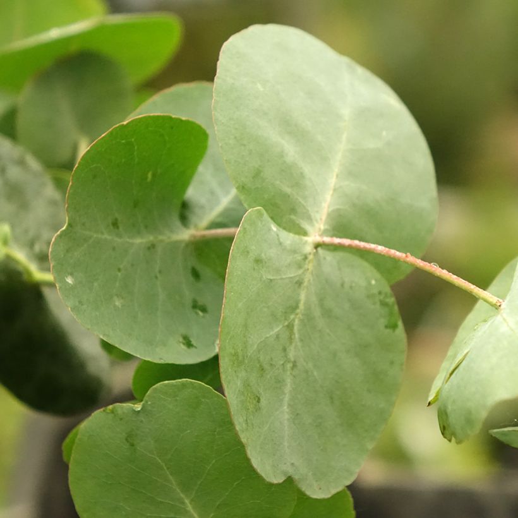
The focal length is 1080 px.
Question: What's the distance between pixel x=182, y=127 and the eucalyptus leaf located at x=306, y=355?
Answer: 0.042 m.

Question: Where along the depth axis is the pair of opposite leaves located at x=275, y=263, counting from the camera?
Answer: 0.166 m.

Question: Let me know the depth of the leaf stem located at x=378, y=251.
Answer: 0.170 m.

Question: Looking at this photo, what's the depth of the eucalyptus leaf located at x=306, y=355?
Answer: 0.169 m.

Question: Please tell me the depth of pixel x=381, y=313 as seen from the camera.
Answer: 0.180 m.

